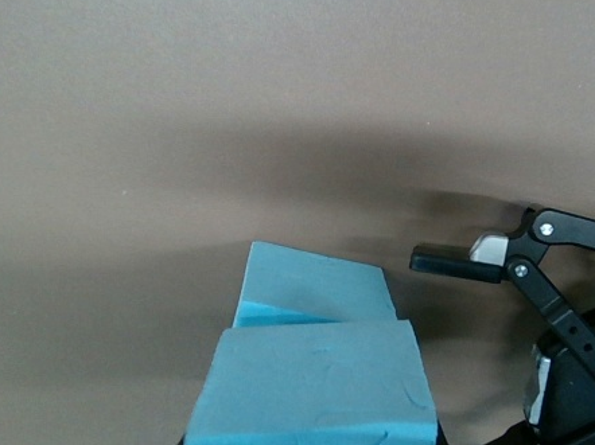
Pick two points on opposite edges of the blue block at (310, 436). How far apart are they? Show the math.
True size ≈ 6.0 cm
Endpoints: (186, 436), (435, 436)
Apparent size = 435 - 186 = 249 px
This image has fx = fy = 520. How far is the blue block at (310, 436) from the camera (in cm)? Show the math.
Depth = focal length * true size / apparent size = 520 * 6.0 / 249 = 12.5 cm
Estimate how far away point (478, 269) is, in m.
0.220
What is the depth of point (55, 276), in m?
0.239
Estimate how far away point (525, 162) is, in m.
0.240
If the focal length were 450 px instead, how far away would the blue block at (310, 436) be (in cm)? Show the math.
Depth = focal length * true size / apparent size = 450 * 6.0 / 249 = 10.8 cm
